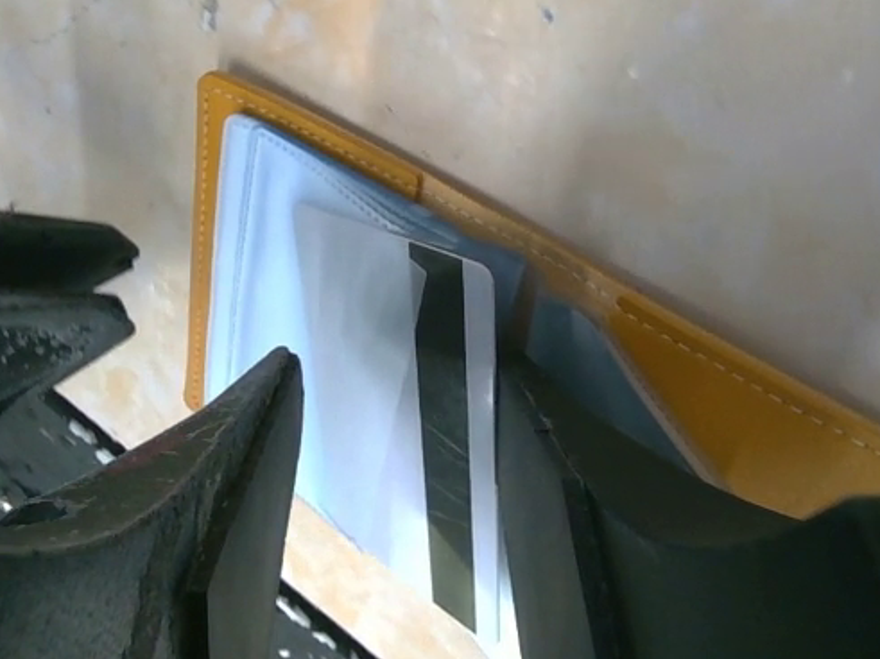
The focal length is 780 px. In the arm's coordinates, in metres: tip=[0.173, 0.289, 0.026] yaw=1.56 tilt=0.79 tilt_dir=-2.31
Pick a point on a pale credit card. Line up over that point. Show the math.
Pale credit card: pixel (377, 360)
Spot straight below the gripper: (407, 357)
Gap right in the picture ≈ -0.009 m
Gap up in the picture ≈ -0.005 m
Picture right, in the arm's axes = (cos(yaw), sin(yaw)) = (cos(1.56), sin(1.56)) = (0.011, 1.000)
Picture up, in the arm's axes = (-sin(yaw), cos(yaw)) = (-1.000, 0.011)
Move = gap right × picture right + gap up × picture up = -0.009 × (0.011, 1.000) + (-0.005) × (-1.000, 0.011) = (0.005, -0.009) m
New position = tip + move = (0.173, 0.289) + (0.005, -0.009) = (0.178, 0.280) m
Length of the move = √(0.005² + (-0.009)²) = 0.010 m
Already lined up (within 0.02 m)? 0.010 < 0.02, so yes
